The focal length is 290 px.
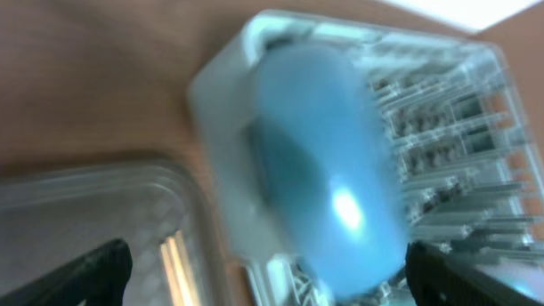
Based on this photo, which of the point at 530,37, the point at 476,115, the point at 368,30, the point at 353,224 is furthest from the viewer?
the point at 530,37

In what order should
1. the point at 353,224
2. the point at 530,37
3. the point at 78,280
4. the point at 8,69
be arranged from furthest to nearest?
the point at 530,37
the point at 8,69
the point at 353,224
the point at 78,280

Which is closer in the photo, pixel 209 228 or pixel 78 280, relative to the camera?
pixel 78 280

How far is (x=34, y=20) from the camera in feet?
0.69

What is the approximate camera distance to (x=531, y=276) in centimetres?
35.1

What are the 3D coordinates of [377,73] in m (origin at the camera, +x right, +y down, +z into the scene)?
(0.136, -0.102, 0.372)

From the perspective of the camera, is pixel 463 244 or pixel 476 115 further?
pixel 476 115

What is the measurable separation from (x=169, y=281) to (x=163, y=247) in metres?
0.03

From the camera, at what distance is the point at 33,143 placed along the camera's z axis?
19.1 cm

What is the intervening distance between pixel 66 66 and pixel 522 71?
0.86 m

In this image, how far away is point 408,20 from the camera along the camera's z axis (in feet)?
1.81

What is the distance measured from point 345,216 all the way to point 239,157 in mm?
92

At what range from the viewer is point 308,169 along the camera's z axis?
0.15 meters

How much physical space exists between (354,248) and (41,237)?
7.62 inches

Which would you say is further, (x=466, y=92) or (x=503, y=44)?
(x=503, y=44)

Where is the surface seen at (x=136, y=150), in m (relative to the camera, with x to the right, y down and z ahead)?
(-0.107, -0.002, 0.226)

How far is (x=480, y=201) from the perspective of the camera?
411mm

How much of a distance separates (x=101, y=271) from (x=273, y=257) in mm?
135

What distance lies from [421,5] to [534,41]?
28.8 centimetres

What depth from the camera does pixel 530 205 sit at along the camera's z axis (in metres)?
0.46

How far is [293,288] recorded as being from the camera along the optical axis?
19.9 cm

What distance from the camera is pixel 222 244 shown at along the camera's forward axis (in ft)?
0.79

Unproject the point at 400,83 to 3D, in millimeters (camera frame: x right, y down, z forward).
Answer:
(181, -99, 407)
